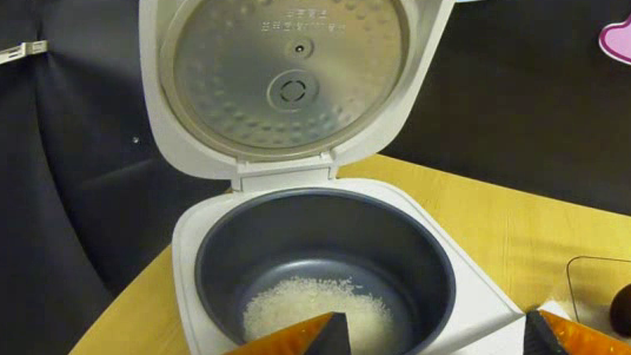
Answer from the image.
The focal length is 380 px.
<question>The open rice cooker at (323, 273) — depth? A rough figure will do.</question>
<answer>roughly 41 cm</answer>
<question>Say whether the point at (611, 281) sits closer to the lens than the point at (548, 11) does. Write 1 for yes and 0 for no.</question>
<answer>0</answer>
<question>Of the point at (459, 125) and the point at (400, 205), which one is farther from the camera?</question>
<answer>the point at (459, 125)</answer>
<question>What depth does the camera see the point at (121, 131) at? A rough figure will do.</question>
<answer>roughly 68 cm</answer>
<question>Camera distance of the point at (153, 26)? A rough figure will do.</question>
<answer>roughly 22 cm</answer>
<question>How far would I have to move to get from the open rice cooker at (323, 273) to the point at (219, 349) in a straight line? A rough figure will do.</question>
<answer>roughly 20 cm</answer>
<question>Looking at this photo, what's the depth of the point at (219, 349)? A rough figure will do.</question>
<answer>roughly 22 cm</answer>
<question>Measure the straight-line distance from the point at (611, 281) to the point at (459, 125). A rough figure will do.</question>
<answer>roughly 39 cm</answer>
